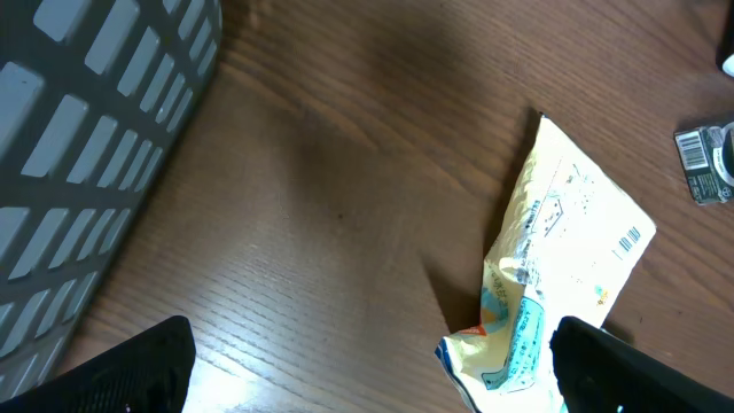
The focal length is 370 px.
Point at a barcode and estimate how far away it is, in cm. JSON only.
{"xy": [689, 141], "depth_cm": 31.7}
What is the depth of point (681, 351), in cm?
31.0
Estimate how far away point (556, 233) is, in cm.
23.9
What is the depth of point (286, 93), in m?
0.264
